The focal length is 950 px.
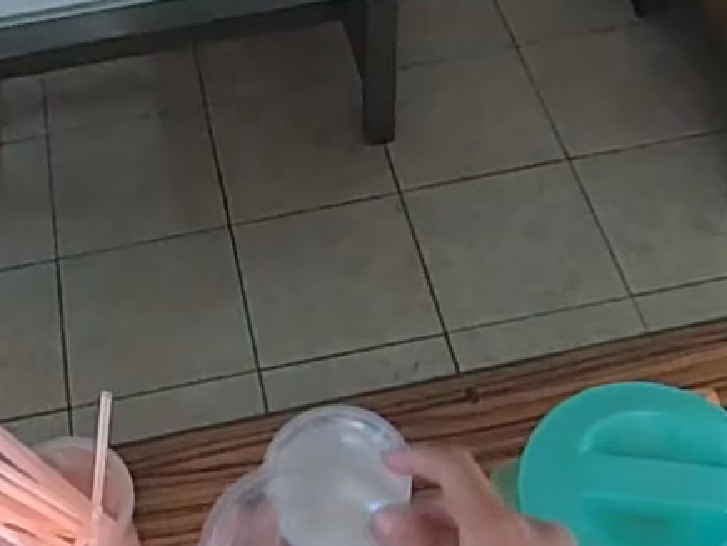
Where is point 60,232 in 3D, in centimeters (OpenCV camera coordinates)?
(-51.8, -6.6, 161.0)

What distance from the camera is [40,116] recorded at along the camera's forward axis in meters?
1.763

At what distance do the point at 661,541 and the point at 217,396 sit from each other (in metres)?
1.039

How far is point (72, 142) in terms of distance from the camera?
1.732 metres

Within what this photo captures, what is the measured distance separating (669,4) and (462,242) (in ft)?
1.986

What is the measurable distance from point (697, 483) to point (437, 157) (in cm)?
126.2

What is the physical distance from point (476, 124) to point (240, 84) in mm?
441

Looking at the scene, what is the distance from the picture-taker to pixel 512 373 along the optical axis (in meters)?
0.767

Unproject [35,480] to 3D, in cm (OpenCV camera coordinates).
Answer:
(-20.8, 13.1, 57.9)

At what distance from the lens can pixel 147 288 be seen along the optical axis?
1.550 metres

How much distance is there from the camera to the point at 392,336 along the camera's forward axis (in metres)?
1.483

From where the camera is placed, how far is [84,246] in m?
1.597

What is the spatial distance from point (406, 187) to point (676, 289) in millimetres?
463

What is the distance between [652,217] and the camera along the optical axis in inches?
60.81

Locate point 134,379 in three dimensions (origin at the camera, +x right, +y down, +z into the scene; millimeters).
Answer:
(-353, 165, 1429)

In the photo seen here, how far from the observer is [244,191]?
1655mm

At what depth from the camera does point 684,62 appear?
1.706 metres

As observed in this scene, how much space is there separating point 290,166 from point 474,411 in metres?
1.015
